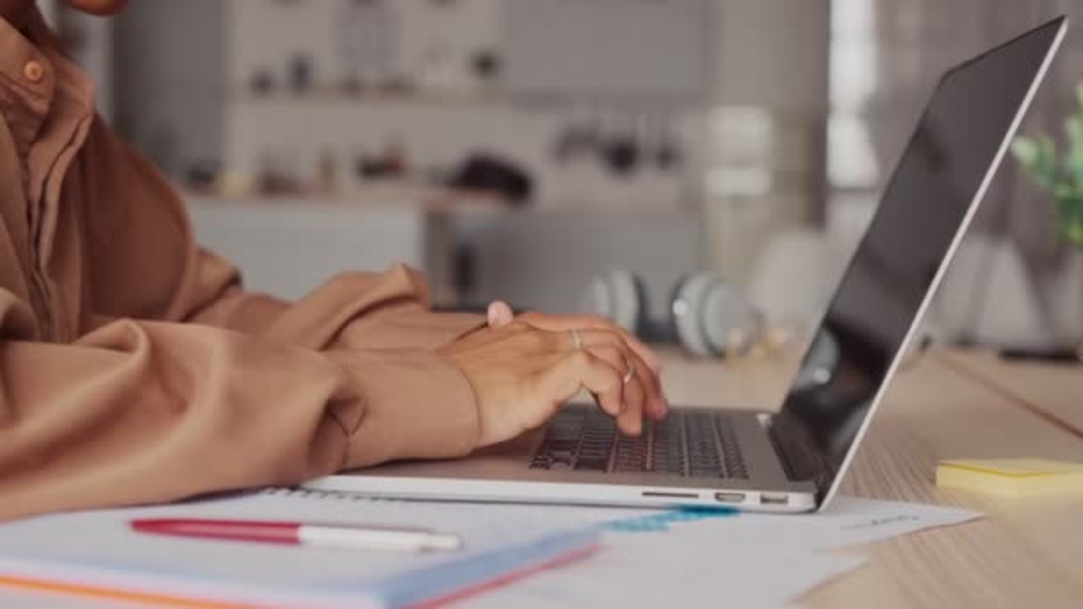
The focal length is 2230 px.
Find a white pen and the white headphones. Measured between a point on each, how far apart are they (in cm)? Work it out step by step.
White pen: at (303, 533), depth ≈ 86.8 cm
White headphones: at (686, 314), depth ≈ 170.5 cm
Difference in the image plane ≈ 21.9 cm
Depth difference = 170.5 - 86.8 = 83.7 cm
Total distance = sqrt(difference in the image plane^2 + depth difference^2) = sqrt(21.9^2 + 83.7^2) = 86.5 cm
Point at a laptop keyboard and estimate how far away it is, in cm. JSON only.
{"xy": [643, 451], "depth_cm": 108.3}
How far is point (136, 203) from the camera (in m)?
1.375
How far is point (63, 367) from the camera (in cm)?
95.4
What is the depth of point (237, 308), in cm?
139.1
